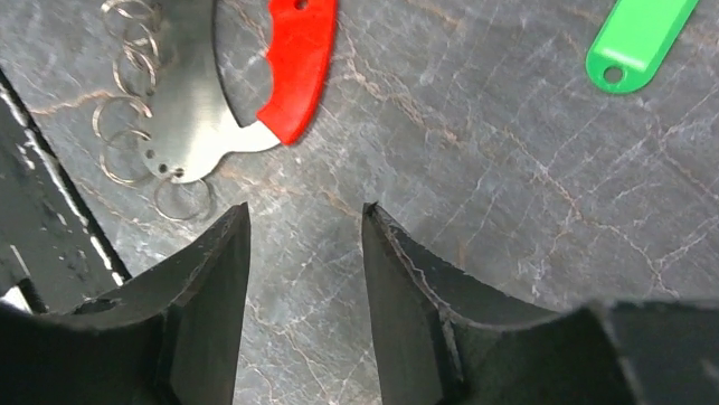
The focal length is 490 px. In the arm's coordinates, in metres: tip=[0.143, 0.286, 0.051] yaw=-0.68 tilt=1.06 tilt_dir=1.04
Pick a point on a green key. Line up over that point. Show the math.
Green key: at (653, 8)
Spot straight below the gripper: (335, 219)
Error right in the image: about 0.115 m
Error up in the image: about 0.070 m
Image right, in the arm's axes = (cos(yaw), sin(yaw)) = (cos(-0.68), sin(-0.68)) = (0.778, -0.629)
Image up, in the arm's axes = (-sin(yaw), cos(yaw)) = (0.629, 0.778)
Move = error right * image right + error up * image up = 0.115 * (0.778, -0.629) + 0.070 * (0.629, 0.778) = (0.134, -0.018) m
Goal = tip + move = (0.143, 0.286) + (0.134, -0.018) = (0.277, 0.268) m
Distance to move = sqrt(0.134^2 + (-0.018)^2) = 0.135 m
Lined up before the move (within 0.02 m)? 0.135 >= 0.02, so no
